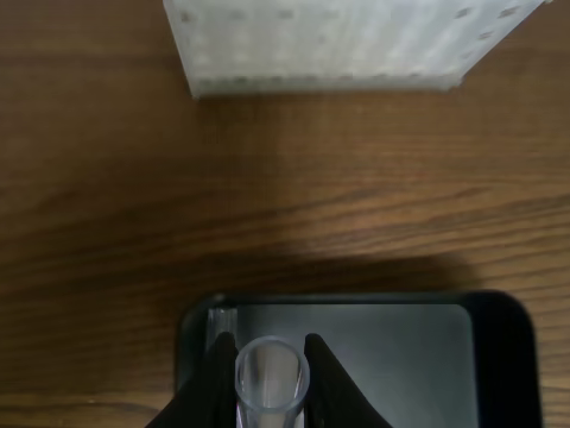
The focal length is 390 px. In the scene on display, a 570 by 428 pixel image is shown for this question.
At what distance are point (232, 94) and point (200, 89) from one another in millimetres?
21

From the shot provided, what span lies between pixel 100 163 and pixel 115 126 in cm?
2.6

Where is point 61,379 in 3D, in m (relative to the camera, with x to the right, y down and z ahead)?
(-0.129, 0.096, 0.215)

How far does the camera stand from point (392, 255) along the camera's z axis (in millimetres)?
247

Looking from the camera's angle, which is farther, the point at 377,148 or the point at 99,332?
the point at 377,148

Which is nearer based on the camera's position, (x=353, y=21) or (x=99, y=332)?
(x=353, y=21)

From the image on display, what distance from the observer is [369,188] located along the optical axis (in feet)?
0.83

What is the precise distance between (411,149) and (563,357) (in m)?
0.16

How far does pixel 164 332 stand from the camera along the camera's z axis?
22.5 centimetres

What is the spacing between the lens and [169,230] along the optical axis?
0.772ft

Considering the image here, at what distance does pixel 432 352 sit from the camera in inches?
9.35

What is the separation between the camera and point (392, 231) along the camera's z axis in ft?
0.82

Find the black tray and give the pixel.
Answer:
[455,346]

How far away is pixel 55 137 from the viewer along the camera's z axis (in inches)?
9.37

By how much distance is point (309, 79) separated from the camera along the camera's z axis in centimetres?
24.5

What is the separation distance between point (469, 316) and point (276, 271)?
12.3cm

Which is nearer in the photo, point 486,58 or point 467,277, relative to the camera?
point 467,277

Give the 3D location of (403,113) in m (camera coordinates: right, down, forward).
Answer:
(0.080, -0.068, 0.265)
